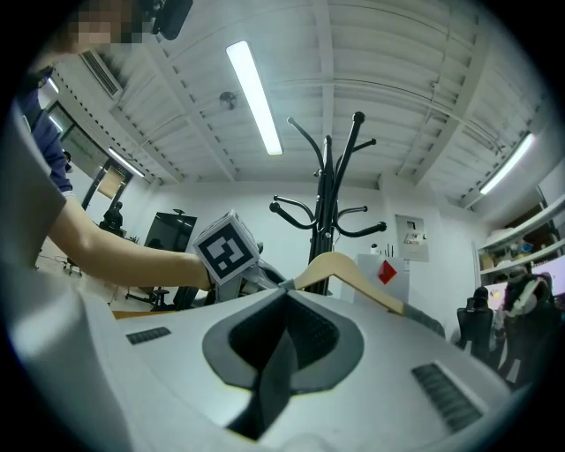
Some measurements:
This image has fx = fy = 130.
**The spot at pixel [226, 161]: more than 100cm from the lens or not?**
yes

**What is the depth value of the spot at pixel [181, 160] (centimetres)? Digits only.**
233

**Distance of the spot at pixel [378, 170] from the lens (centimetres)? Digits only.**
170

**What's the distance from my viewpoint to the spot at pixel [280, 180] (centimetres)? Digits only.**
224

